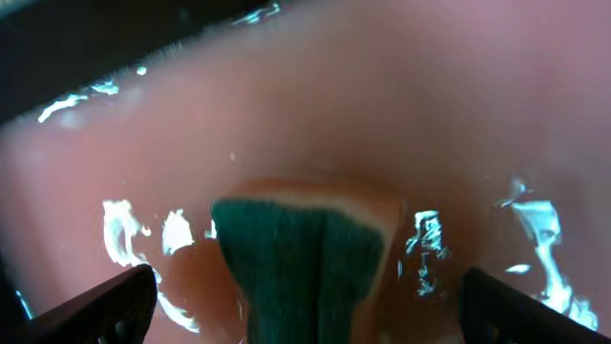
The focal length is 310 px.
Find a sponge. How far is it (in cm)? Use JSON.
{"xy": [306, 232], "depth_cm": 8.5}
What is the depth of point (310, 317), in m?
0.085
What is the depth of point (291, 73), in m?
0.097
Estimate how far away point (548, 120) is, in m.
0.088
